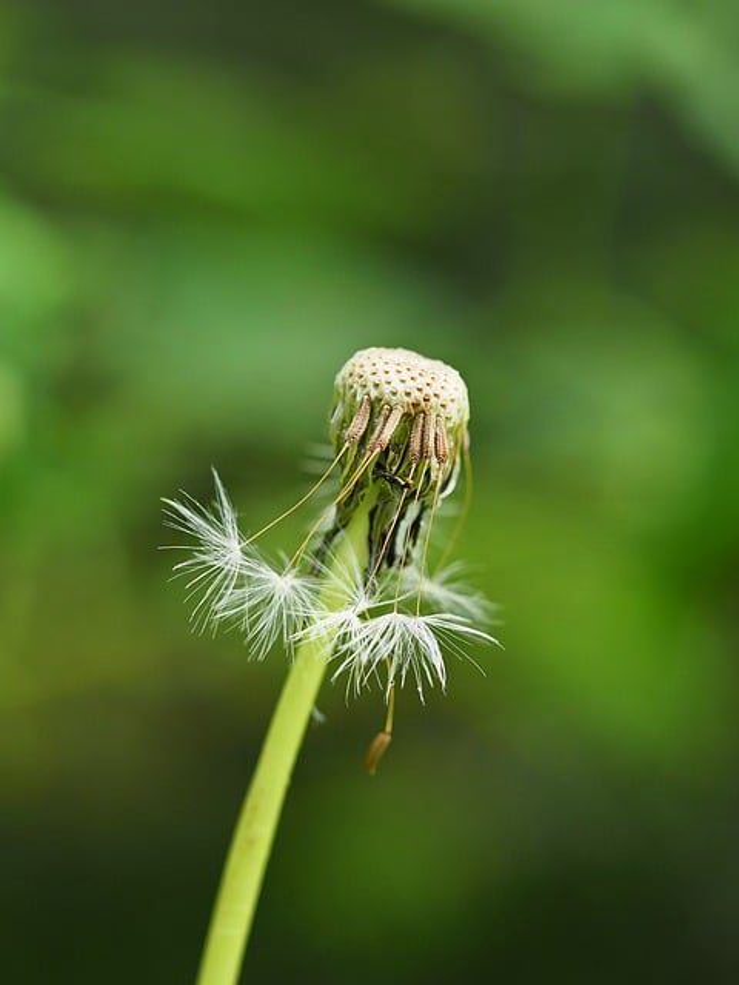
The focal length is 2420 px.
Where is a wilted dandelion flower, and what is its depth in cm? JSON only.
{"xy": [399, 511], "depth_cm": 17.5}
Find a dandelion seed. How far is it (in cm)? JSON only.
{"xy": [208, 551], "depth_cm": 18.8}
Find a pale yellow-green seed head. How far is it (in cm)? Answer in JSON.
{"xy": [397, 439], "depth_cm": 17.4}
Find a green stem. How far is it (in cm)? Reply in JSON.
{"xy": [276, 777], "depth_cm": 17.1}
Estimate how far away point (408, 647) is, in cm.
17.9
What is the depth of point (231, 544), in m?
0.189
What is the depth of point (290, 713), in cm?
17.0
